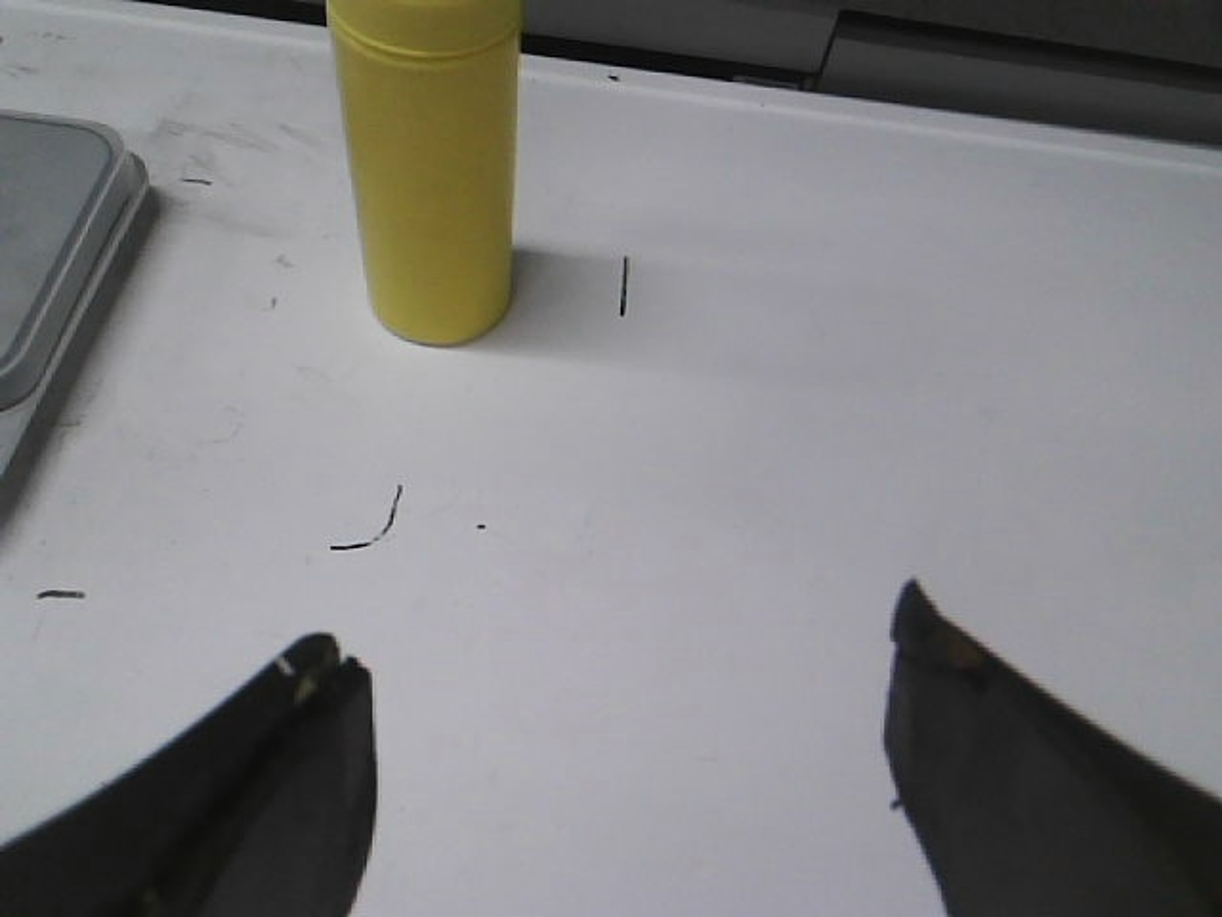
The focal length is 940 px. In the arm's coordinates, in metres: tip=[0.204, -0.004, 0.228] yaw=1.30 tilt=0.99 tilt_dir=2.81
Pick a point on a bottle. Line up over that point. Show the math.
Bottle: pixel (430, 161)
Spot straight below the gripper: below the picture
Error right in the picture ≈ -0.055 m
Error up in the picture ≈ 0.227 m
Picture right, in the arm's axes = (cos(yaw), sin(yaw)) = (cos(1.30), sin(1.30)) = (0.267, 0.964)
Picture up, in the arm's axes = (-sin(yaw), cos(yaw)) = (-0.964, 0.267)
Move = error right · picture right + error up · picture up = -0.055 · (0.267, 0.964) + 0.227 · (-0.964, 0.267) = (-0.234, 0.008) m
Goal = tip + move = (0.204, -0.004) + (-0.234, 0.008) = (-0.030, 0.004) m
Distance to move = √((-0.234)² + 0.008²) = 0.234 m
Lined up to begin with (within 0.02 m)? 0.234 ≥ 0.02, so no
